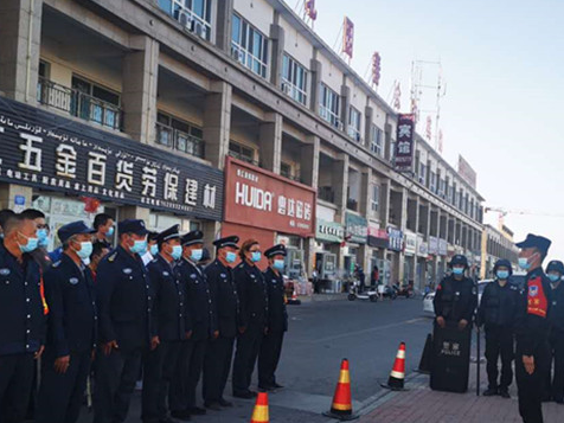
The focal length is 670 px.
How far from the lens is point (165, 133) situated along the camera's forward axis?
27.1 m

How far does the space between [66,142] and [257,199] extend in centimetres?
1270

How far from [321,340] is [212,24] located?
16231 mm

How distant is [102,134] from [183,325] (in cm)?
1475

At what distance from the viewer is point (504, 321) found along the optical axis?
10041mm

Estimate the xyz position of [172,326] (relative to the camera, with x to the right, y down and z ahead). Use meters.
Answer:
(-1.18, 1.25, 7.27)

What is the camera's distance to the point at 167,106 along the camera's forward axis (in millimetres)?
28858

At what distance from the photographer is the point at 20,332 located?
17.4 feet

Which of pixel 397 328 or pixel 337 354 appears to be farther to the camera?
pixel 397 328

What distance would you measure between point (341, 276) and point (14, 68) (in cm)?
2744

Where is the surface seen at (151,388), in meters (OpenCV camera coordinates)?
(-1.38, 1.87, 7.05)

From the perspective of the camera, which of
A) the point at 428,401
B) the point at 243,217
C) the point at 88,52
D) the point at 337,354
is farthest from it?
the point at 243,217

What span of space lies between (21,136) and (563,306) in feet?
46.0

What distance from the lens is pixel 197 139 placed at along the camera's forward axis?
2814 centimetres

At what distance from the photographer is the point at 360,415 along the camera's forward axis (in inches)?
321

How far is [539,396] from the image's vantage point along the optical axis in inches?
229

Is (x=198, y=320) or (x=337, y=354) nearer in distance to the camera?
(x=198, y=320)

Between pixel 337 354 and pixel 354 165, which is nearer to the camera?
pixel 337 354

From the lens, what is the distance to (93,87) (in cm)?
2443

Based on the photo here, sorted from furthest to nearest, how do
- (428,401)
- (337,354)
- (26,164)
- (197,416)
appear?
1. (26,164)
2. (337,354)
3. (428,401)
4. (197,416)

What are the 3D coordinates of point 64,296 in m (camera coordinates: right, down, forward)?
(-1.90, 0.75, 5.94)

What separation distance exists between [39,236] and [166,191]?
17467mm

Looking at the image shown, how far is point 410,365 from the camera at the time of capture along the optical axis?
13197mm
